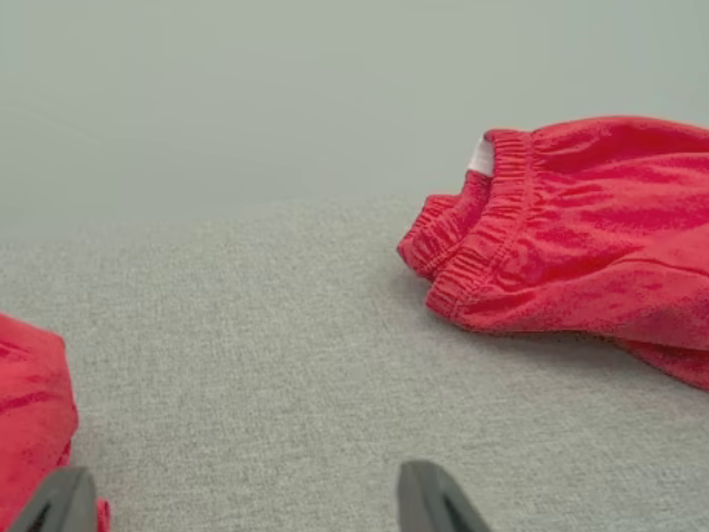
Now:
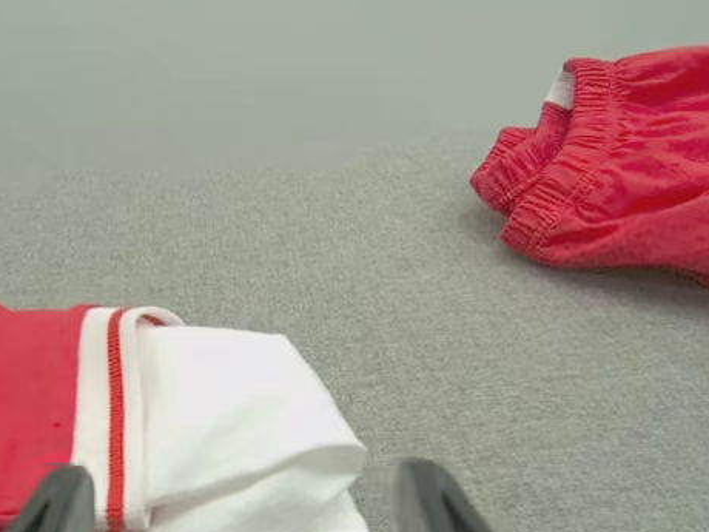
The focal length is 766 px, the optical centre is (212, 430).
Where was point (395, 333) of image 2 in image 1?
[322, 403]
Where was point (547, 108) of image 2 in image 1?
[470, 176]
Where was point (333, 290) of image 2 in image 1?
[264, 360]
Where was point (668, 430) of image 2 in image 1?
[582, 496]
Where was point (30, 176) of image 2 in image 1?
out of view
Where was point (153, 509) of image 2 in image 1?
out of view
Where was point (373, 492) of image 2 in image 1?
out of view
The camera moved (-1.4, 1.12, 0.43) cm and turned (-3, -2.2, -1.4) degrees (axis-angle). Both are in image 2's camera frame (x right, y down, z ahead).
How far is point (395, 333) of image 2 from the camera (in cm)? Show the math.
Match in image 1: (322, 403)
Lens distortion: small
Corrected for the turn = (322, 403) rotated by (3, 2.2, 1.4) degrees = (354, 366)
Parallax in x = 354 - 395 = -41 px
Pixels from centre = 354 - 212 = 142 px
Depth = (focal length * move right - pixels from centre * move ahead) / parallax = (766 * (-1.4) - 142 * 0.43) / (-41) = (-1072.4 - 61.06) / (-41) = -1133.46 / (-41) = 27.6 cm
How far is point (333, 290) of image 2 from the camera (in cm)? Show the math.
Match in image 1: (264, 360)
Lens distortion: small
Corrected for the turn = (264, 360) rotated by (3, 2.2, 1.4) degrees = (296, 321)
Parallax in x = 296 - 333 = -37 px
Pixels from centre = 296 - 212 = 84 px
Depth = (focal length * move right - pixels from centre * move ahead) / parallax = (766 * (-1.4) - 84 * 0.43) / (-37) = (-1072.4 - 36.12) / (-37) = -1108.52 / (-37) = 30.0 cm
